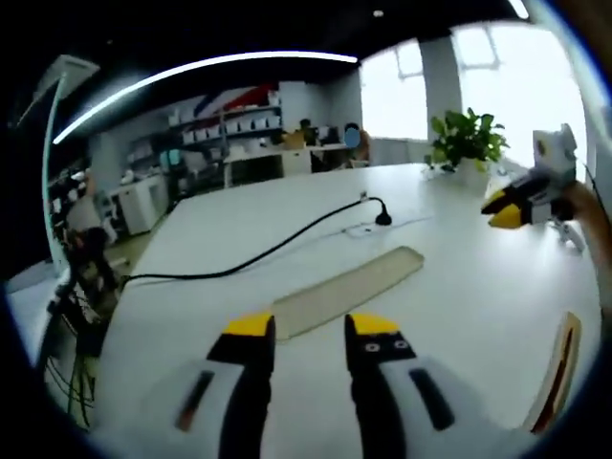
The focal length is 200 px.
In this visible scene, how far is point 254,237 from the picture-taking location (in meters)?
0.380

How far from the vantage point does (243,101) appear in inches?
155.21

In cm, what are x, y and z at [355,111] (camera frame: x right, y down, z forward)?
(96.6, -257.8, 384.5)

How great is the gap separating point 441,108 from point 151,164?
17.229 feet

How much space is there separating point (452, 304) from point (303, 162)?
2.654m

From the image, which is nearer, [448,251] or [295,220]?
[448,251]

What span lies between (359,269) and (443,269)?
132 mm

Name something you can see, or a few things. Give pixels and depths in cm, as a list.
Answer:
- white worktop [459,315]: 17.0 cm
- potted plant [467,143]: 59.9 cm

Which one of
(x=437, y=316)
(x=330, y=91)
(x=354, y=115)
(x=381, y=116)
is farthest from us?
(x=330, y=91)

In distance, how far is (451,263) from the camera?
0.841 feet

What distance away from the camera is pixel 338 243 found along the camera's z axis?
34.4 centimetres

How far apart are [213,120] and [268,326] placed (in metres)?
5.043

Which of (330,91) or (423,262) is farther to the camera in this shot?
(330,91)

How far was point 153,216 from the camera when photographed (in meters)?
2.401

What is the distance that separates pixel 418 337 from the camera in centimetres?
16.1

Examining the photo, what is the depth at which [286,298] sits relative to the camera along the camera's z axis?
22.7 cm

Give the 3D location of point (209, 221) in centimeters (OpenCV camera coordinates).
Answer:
(-26.6, -1.6, 47.6)

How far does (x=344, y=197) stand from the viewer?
0.567 metres
